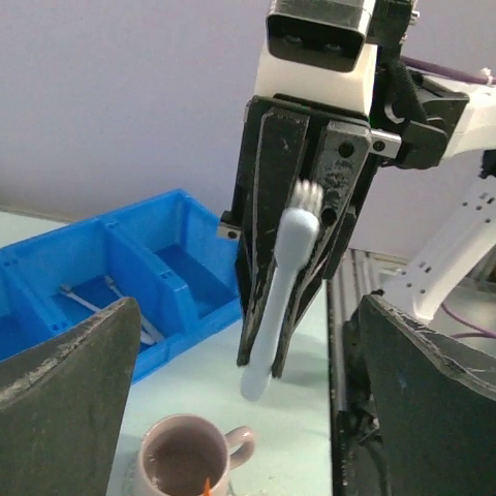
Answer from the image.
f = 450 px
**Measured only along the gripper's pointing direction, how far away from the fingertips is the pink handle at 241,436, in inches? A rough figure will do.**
3

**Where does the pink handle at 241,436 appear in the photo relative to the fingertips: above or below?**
below

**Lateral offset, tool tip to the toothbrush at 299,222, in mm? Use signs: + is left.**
-15

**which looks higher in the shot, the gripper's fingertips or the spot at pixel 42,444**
the gripper's fingertips

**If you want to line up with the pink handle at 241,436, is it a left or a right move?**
left

